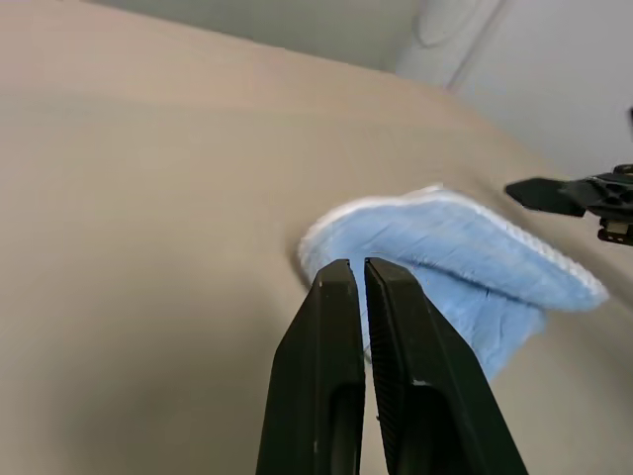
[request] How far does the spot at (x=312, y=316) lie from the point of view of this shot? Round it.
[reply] About 7 centimetres
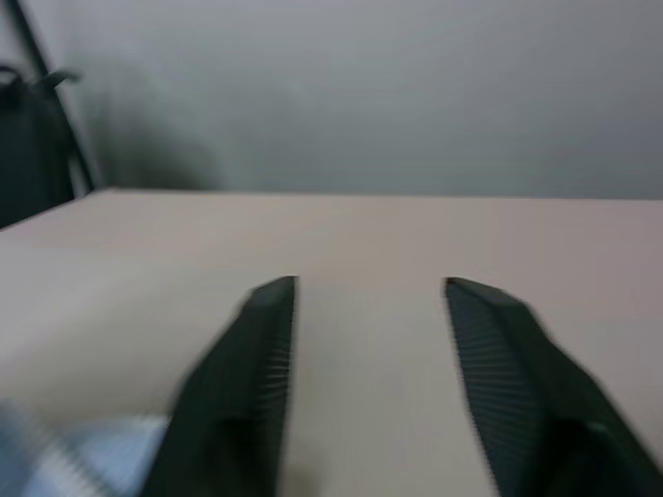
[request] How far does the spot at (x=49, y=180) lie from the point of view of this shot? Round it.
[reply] About 77 centimetres
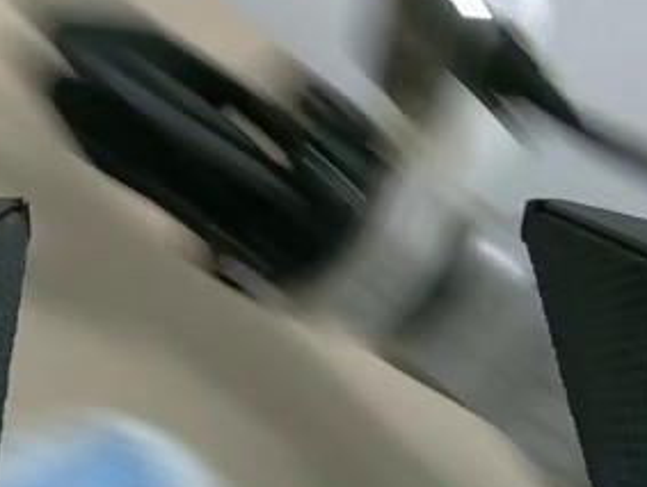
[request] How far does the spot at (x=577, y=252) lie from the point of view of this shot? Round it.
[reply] About 10 centimetres
